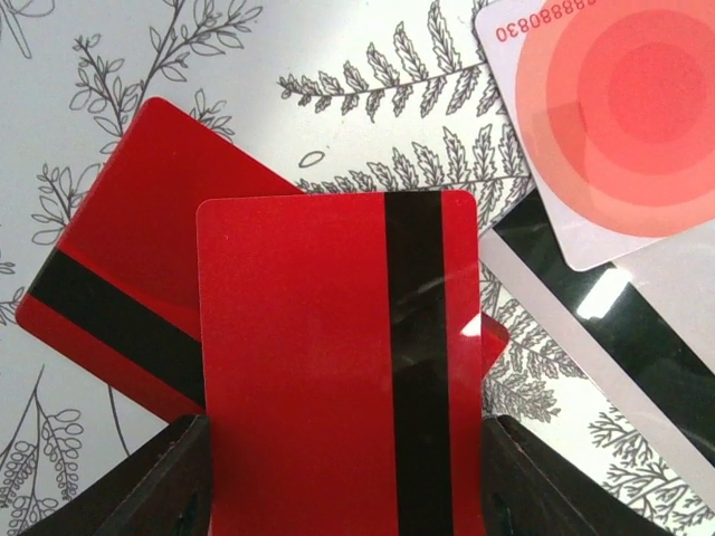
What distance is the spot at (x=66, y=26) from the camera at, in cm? The spot at (x=66, y=26) sits 9.0 centimeters from the camera.
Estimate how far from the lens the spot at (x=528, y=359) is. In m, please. The spot at (x=528, y=359) lies at roughly 0.097 meters from the camera.
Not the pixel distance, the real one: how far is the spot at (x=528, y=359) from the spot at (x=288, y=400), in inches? The direct distance between the spot at (x=528, y=359) and the spot at (x=288, y=400) works out to 1.9 inches.
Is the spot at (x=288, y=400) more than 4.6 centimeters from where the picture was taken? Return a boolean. true
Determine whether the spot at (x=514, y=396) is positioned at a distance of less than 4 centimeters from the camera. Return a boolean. false
